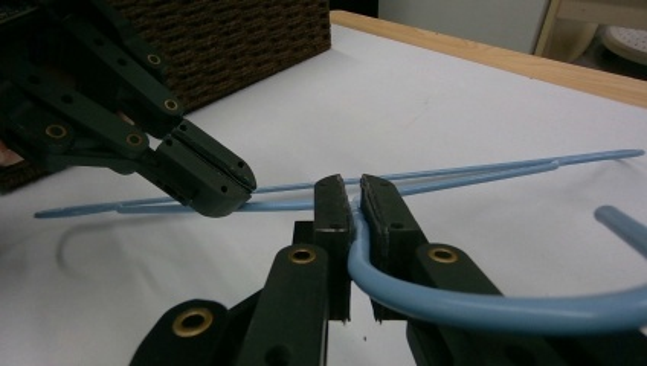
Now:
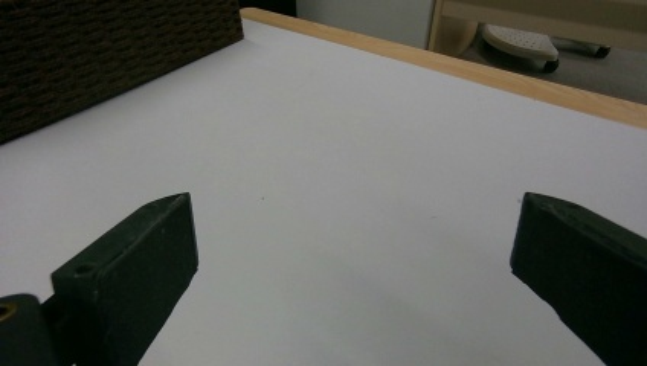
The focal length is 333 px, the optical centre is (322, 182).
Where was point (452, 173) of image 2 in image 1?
out of view
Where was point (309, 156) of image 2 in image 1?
hidden
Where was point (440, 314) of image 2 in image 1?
out of view
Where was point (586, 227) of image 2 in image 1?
on the gripper
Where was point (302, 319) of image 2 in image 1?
out of view
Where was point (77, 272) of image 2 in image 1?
on the gripper
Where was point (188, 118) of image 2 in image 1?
[254, 161]
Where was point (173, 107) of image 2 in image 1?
[236, 142]
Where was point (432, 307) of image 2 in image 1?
out of view
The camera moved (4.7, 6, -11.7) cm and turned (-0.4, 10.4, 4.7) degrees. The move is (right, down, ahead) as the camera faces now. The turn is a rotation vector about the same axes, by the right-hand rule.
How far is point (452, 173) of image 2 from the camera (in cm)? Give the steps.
Match in image 1: out of view, so can't triangulate
Depth by eye ~ 29.0 cm
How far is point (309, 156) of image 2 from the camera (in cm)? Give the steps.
Match in image 1: hidden, so can't triangulate
Depth by eye ~ 31.6 cm
